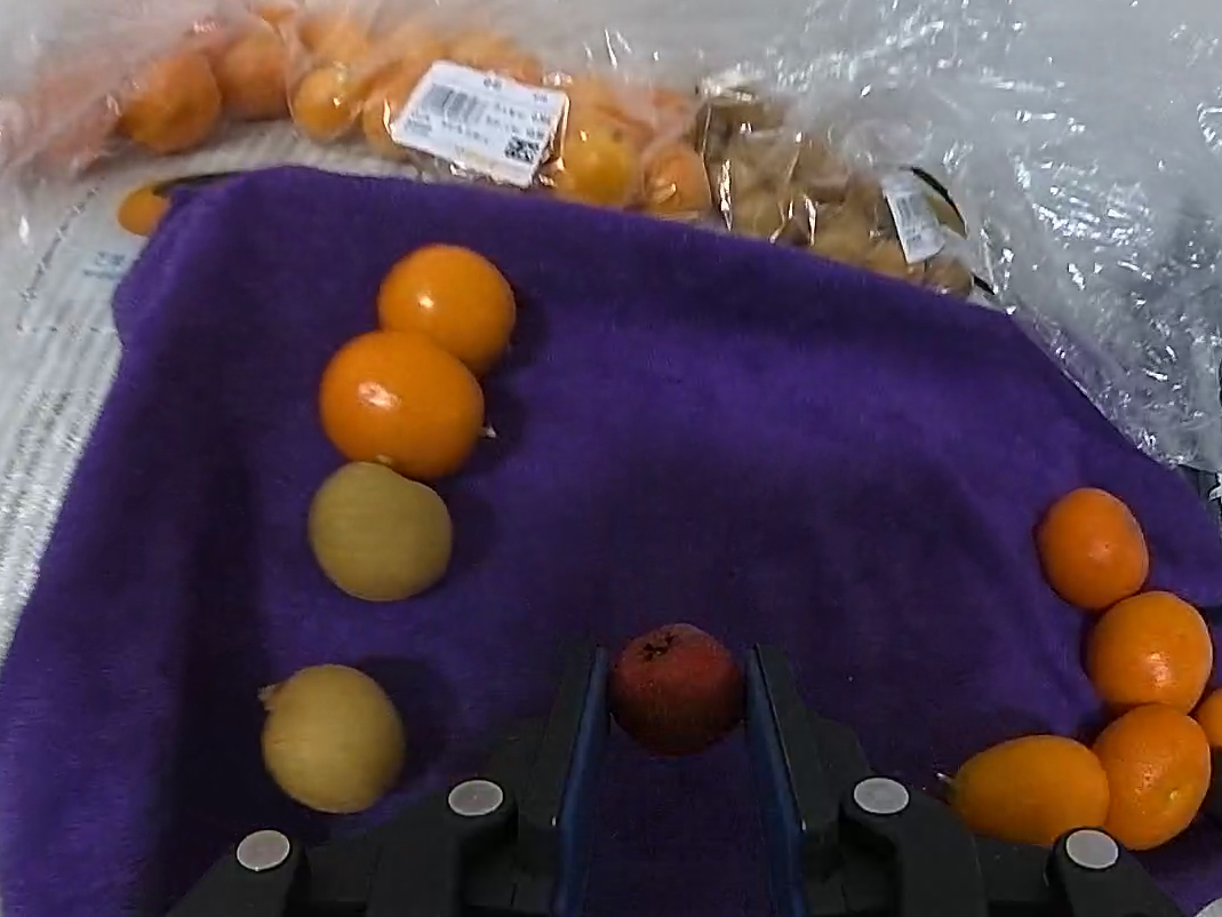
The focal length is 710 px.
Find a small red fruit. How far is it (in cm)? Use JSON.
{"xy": [676, 688], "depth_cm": 11.3}
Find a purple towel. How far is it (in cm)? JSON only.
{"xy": [742, 435], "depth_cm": 19.8}
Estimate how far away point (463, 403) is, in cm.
14.4
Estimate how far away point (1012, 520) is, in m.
0.21
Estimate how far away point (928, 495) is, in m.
0.21
